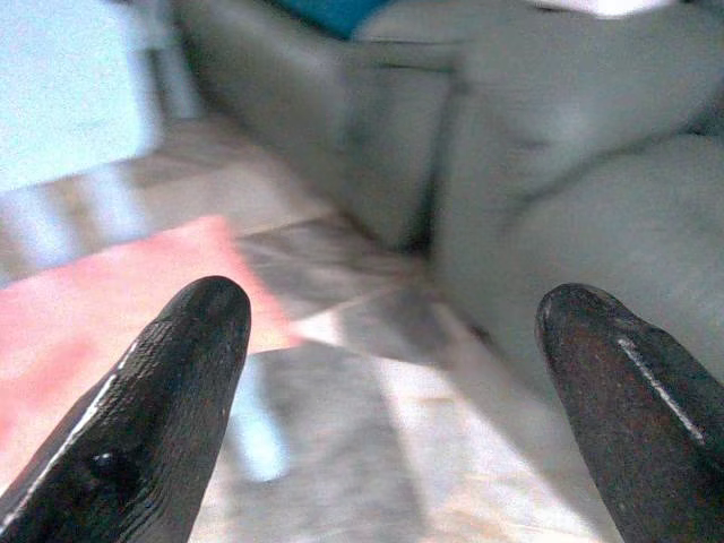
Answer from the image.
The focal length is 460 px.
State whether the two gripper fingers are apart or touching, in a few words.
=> Apart, with a wide gap
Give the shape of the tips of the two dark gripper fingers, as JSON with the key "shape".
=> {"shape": "rounded"}
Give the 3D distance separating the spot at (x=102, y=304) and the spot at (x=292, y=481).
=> 44.3 cm
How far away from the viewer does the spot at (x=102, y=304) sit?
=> 57.4 cm
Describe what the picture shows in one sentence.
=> Two dark gripper fingers reach into a blurry view of a grey sofa, a patterned tan, grey and white floor, a flat pinkish-red item and part of a pale object at the upper left.
